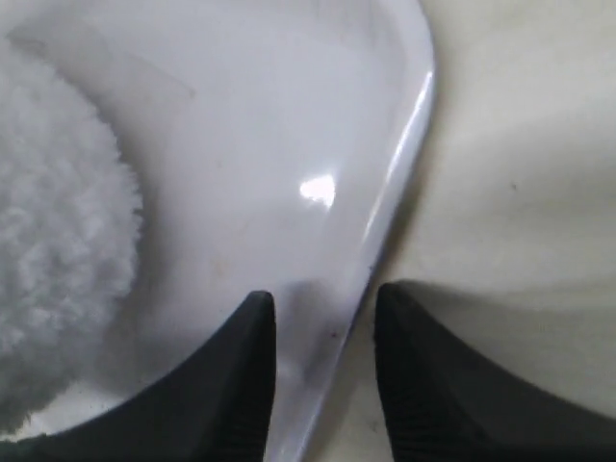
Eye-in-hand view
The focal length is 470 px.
point (326,443) → point (184,249) length (cm): 7.4
camera-to-point (268,86) distance (cm): 13.7
distance point (268,86) to point (306,268) (cm): 5.3
lens-to-point (332,150) distance (cm): 13.0
point (89,115) distance from lens (cm): 15.3
point (562,362) camera distance (cm): 10.7
